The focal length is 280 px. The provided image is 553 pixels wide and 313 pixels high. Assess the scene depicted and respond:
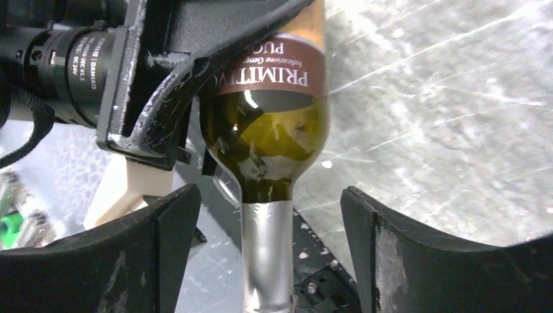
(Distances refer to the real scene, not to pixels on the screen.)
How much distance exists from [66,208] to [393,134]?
0.650 metres

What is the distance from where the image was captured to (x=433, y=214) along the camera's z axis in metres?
0.305

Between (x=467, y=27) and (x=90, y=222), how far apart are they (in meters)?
0.337

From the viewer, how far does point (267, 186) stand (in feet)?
0.472

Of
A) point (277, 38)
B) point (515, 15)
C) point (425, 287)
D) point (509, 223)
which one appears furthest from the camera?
point (509, 223)

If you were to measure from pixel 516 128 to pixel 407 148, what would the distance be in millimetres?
96

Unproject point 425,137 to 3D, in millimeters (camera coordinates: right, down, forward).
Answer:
(151, -19, 295)

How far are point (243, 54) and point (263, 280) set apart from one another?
0.112 meters

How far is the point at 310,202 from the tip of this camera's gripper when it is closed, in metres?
0.220

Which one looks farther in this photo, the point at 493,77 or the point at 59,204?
the point at 59,204

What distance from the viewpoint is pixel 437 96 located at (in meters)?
0.284

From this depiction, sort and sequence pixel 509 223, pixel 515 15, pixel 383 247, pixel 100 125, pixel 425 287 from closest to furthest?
pixel 425 287, pixel 383 247, pixel 100 125, pixel 515 15, pixel 509 223

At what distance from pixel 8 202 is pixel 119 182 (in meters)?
0.778

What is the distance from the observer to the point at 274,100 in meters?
0.134

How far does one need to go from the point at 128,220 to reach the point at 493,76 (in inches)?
12.43

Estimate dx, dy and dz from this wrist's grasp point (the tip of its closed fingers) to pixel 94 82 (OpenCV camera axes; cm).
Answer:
(-9.4, -5.7, 0.0)

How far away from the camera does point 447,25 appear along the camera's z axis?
269 mm

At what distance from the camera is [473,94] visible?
0.271 m

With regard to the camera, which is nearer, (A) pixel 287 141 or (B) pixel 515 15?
(A) pixel 287 141

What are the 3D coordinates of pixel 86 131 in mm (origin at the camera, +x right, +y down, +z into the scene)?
(-354, -43, 508)

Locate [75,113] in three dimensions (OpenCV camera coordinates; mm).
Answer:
(-118, -24, 161)

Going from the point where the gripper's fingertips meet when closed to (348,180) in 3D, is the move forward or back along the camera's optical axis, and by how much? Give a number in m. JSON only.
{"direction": "forward", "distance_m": 0.187}

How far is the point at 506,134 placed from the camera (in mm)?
266

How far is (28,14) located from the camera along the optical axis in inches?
13.20

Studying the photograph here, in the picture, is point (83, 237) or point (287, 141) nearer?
point (83, 237)

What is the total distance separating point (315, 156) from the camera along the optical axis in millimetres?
152

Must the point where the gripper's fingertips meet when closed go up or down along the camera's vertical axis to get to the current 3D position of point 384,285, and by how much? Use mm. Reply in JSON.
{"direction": "down", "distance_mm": 21}
